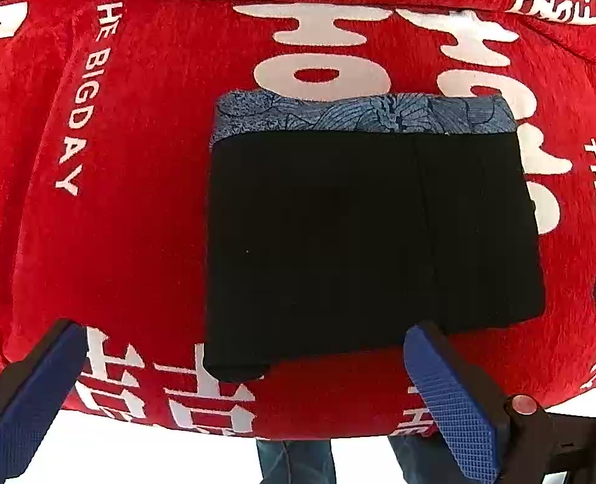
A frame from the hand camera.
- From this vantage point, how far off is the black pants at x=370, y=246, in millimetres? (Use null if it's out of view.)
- 270 mm.
